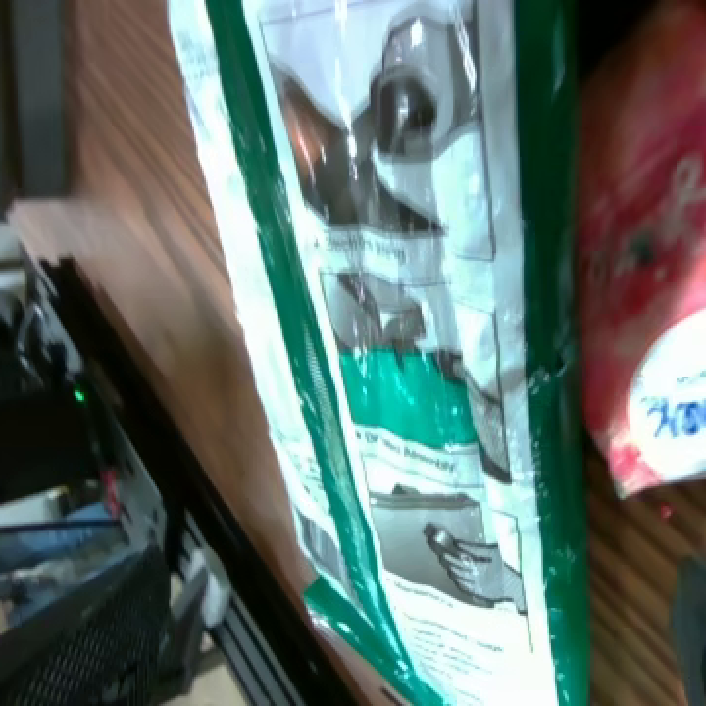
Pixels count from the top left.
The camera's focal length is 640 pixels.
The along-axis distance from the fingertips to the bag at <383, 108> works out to 3.8 centimeters.
